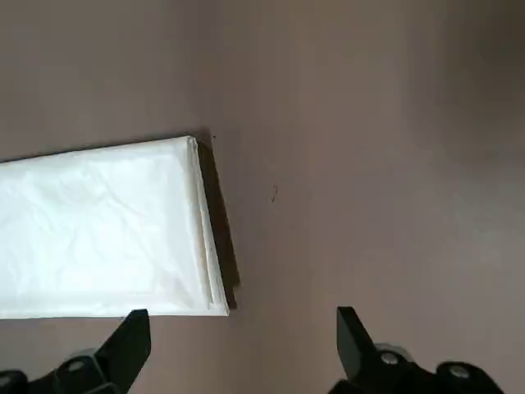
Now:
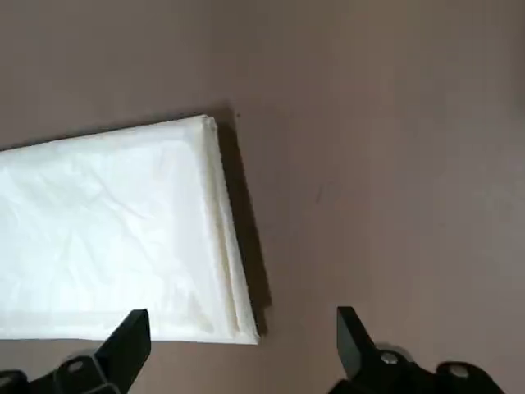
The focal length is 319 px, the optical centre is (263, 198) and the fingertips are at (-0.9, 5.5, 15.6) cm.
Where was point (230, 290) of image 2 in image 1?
[207, 276]
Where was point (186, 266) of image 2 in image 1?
[172, 254]
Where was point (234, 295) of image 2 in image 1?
[210, 279]
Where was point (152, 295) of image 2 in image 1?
[143, 278]
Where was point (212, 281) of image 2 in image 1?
[192, 267]
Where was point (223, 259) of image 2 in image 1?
[202, 251]
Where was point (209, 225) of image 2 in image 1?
[191, 224]
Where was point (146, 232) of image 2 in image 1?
[141, 227]
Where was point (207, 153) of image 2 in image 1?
[190, 166]
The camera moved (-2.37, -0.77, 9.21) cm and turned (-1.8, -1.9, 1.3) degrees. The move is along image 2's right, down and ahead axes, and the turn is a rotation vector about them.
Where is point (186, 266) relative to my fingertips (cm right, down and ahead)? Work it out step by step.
Same point in image 1: (172, 254)
Lens distortion: small
With the camera's turn undone = (172, 254) rotated by (1.8, 1.9, -1.3) degrees = (185, 245)
Parallax in y = 245 - 266 = -21 px
Pixels from centre = 245 - 198 = 47 px
Depth = (focal length * move down - pixels from centre * move ahead) / parallax = (319 * (-0.77) - 47 * 9.21) / (-21) = (-245.63 - 432.87) / (-21) = -678.5 / (-21) = 32.3 cm
Right of the camera = (x - centre x) * depth / focal length = (186 - 263) * 32.3 / 319 = -7.8 cm
Down from the camera = (y - centre y) * depth / focal length = (266 - 198) * 32.3 / 319 = 6.9 cm
From the fingertips = (right, down, depth) - fingertips = (-7.8, 6.9, 32.3) - (-0.9, 5.5, 15.6) = (-6.9, 1.4, 16.7) cm
If I closed now, would that point be between the fingertips? no
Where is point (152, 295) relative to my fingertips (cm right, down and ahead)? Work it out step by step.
Same point in image 1: (143, 278)
Lens distortion: small
With the camera's turn undone = (143, 278) rotated by (1.8, 1.9, -1.3) degrees = (157, 269)
Parallax in y = 269 - 295 = -26 px
Pixels from centre = 269 - 198 = 71 px
Depth = (focal length * move down - pixels from centre * move ahead) / parallax = (319 * (-0.77) - 71 * 9.21) / (-26) = (-245.63 - 653.91) / (-26) = -899.54 / (-26) = 34.6 cm
Right of the camera: about -12.2 cm
Down from the camera: about 10.6 cm
From the fingertips = (right, down, depth) - fingertips = (-12.2, 10.6, 34.6) - (-0.9, 5.5, 15.6) = (-11.3, 5.1, 19.0) cm
If I closed now, would that point be between the fingertips? no
